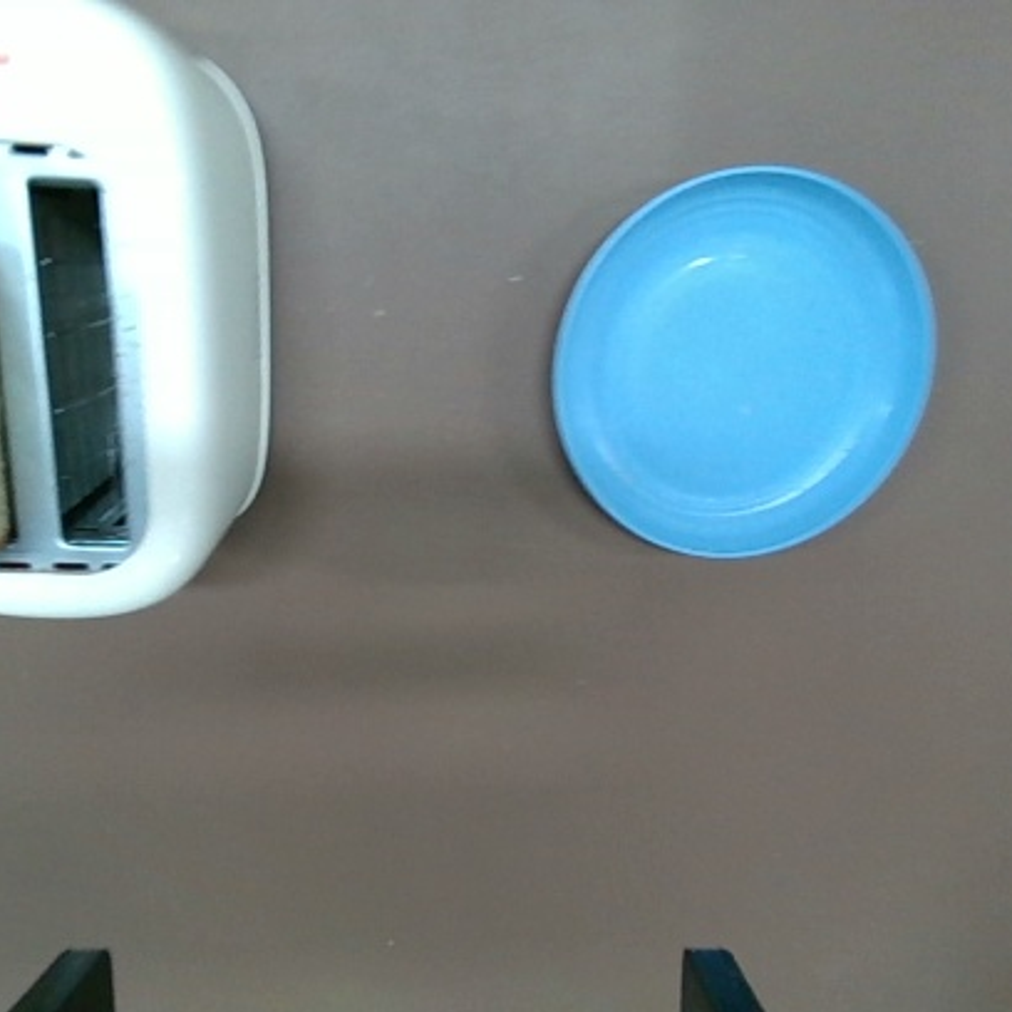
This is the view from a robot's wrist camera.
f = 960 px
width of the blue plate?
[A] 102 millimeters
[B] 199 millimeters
B
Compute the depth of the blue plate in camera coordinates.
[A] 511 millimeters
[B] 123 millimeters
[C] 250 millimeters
A
